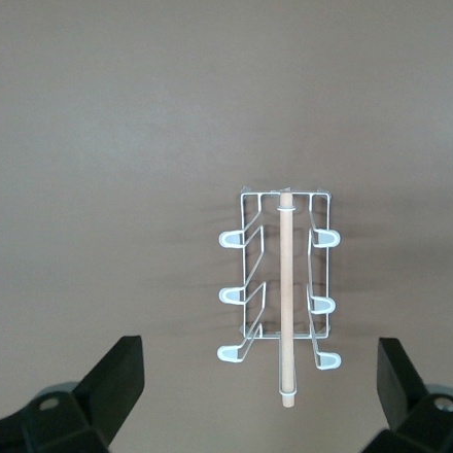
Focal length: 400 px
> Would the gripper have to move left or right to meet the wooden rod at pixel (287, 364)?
right
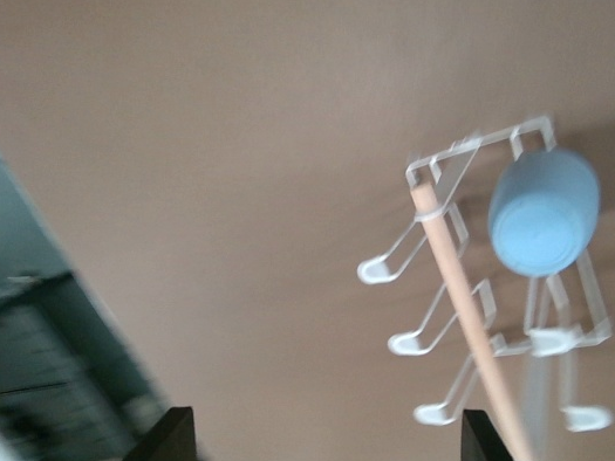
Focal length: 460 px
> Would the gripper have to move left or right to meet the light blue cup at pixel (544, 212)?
right
